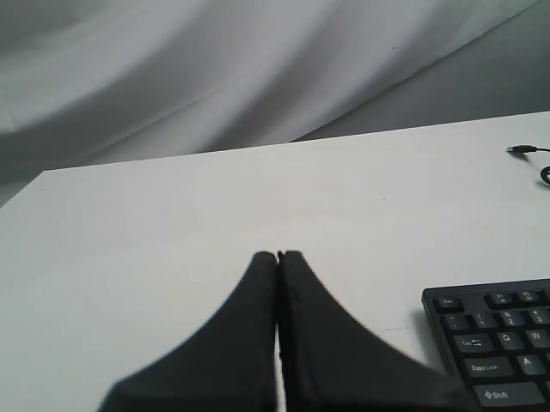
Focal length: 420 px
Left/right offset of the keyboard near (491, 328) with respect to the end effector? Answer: Just about 0.145 metres to the right.
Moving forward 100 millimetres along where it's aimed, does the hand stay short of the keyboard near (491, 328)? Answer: yes
